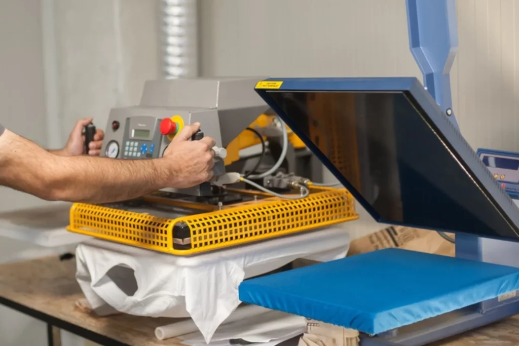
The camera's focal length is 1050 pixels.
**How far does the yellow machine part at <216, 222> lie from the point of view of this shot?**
2.34 m.

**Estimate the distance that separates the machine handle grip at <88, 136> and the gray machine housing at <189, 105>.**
0.37 m.

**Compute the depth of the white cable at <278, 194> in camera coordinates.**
2.52 m.

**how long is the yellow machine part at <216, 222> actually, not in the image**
0.66 m.

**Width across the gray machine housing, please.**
0.28 m.

